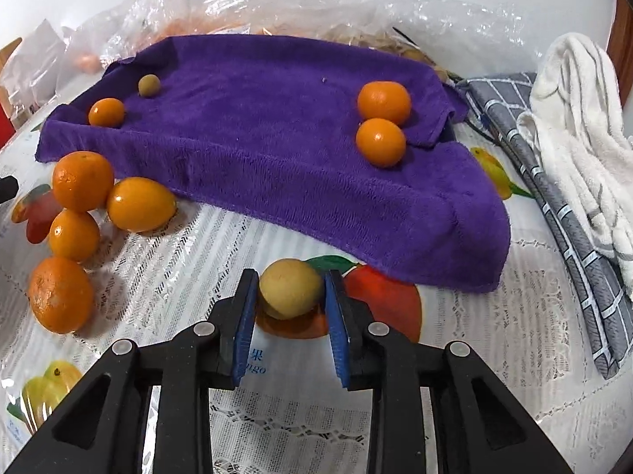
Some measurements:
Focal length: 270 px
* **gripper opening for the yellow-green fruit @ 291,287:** 0.026 m.
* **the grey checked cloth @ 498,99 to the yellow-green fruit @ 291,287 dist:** 0.270 m.
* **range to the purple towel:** 0.201 m.
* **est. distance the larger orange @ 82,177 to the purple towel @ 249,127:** 0.127 m.
